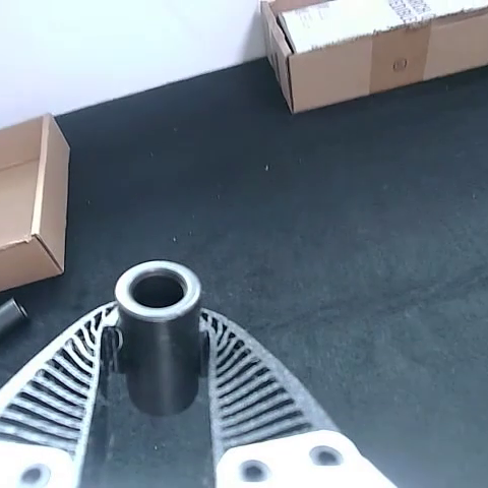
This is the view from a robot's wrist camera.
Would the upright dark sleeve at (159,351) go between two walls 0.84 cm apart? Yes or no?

no

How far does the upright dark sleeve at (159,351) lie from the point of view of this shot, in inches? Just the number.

4.2

